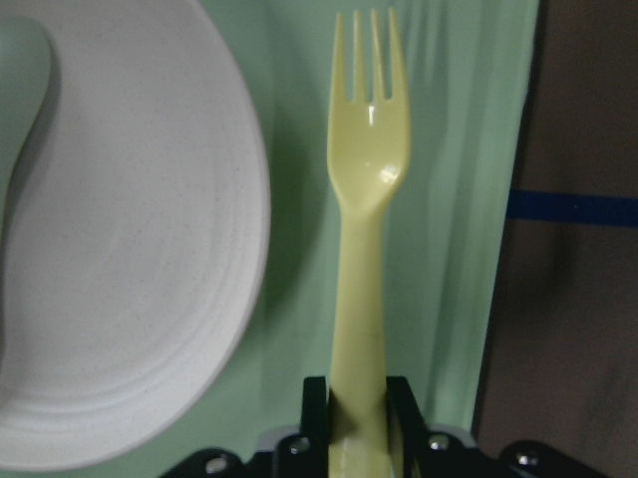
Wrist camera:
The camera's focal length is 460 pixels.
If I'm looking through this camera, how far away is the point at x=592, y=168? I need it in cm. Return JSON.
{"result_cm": 15.6}
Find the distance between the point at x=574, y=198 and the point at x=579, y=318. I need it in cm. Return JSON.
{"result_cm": 4.2}
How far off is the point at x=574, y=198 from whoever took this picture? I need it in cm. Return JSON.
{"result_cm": 15.8}
